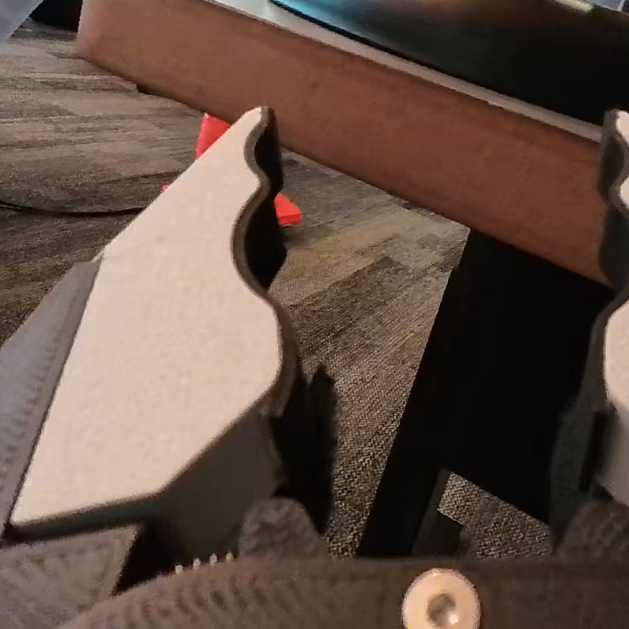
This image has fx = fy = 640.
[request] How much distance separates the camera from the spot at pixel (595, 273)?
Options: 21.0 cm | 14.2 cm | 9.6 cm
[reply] 14.2 cm
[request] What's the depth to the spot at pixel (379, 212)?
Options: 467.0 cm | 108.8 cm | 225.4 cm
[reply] 225.4 cm
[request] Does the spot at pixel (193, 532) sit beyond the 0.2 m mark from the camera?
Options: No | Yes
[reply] No
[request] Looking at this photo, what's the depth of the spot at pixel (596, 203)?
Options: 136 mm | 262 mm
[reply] 136 mm
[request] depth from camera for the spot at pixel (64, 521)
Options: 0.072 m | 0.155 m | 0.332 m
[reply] 0.072 m
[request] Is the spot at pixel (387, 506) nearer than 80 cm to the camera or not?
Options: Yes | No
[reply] Yes
